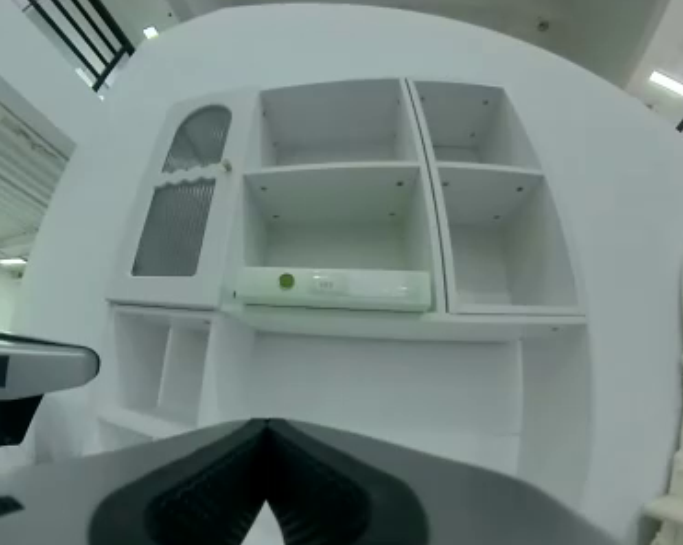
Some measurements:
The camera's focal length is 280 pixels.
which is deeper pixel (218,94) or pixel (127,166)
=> pixel (127,166)
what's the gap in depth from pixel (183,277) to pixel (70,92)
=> 0.564 m
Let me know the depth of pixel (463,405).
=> 0.633 m
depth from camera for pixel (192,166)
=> 0.588 m
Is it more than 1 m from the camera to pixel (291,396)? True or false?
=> false
